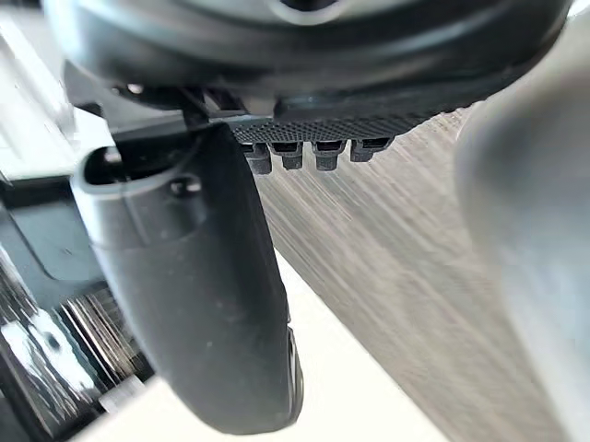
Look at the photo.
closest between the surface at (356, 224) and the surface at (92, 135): surface at (92, 135)
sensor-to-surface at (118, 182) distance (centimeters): 5
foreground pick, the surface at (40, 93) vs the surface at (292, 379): surface at (292, 379)
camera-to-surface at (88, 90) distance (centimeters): 5
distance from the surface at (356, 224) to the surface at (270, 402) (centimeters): 73
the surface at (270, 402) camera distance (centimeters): 7
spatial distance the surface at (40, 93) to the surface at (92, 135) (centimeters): 8
